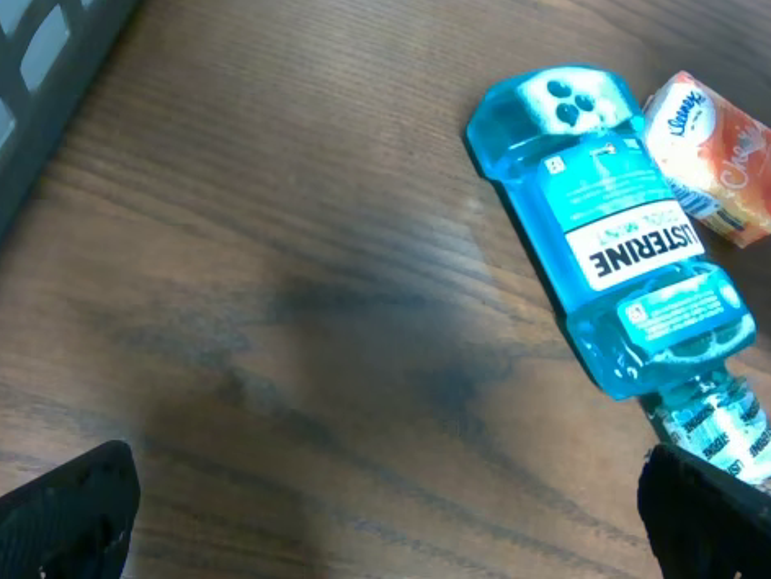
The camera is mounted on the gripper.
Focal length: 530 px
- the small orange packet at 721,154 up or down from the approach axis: up
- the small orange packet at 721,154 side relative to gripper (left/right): right
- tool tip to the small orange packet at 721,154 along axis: 169 mm
